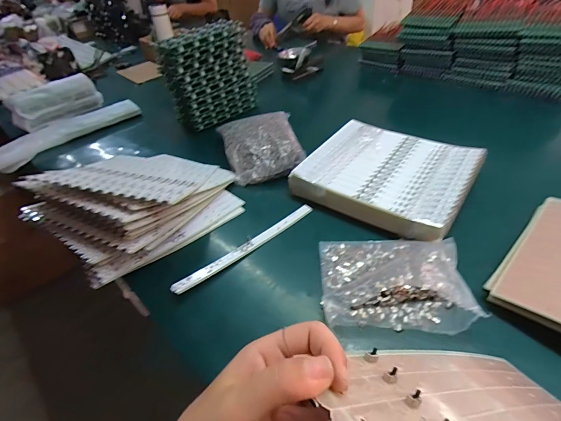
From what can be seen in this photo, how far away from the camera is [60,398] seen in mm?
1079

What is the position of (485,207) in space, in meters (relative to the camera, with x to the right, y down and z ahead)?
(0.744, -0.009, 1.148)

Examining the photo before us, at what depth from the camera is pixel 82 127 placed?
3.042ft

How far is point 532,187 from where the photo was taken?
116.8 centimetres

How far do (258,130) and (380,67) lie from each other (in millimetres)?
677

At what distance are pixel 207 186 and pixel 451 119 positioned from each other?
0.882 metres

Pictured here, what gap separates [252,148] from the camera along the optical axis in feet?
2.301

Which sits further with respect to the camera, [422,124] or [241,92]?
[422,124]

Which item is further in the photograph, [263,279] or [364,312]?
[263,279]

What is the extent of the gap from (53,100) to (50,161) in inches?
10.38

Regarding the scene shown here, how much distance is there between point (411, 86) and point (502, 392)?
1084 millimetres

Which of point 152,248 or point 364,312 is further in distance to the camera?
point 152,248

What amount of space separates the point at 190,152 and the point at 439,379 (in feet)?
2.920

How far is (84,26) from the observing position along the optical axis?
2.218 meters

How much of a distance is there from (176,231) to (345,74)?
0.956 metres

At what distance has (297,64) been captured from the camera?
3.724ft

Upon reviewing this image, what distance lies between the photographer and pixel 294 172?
0.620 meters

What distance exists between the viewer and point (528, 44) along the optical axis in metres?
0.847

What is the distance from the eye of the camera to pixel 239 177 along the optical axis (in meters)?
0.701

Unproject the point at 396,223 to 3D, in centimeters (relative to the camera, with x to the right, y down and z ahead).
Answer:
(19.5, 2.2, 53.1)

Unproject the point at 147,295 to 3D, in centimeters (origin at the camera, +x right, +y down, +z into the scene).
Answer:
(-22.7, 14.5, 53.7)

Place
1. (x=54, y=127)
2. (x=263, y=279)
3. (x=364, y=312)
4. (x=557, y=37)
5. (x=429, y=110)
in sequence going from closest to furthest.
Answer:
(x=364, y=312) < (x=263, y=279) < (x=557, y=37) < (x=54, y=127) < (x=429, y=110)

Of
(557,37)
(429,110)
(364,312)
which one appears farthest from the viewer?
(429,110)
